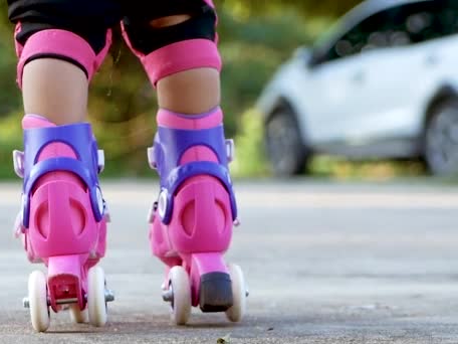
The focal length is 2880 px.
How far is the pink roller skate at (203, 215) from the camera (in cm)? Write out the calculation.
Edges: (165, 109), (184, 324)
Actual size ≈ 38.4 cm
Size in the image = √((184 - 165)² + (324 - 109)²) = 216 px
Depth = focal length · actual size / size in the image = 2880 · 38.4 / 216 = 512.0 cm
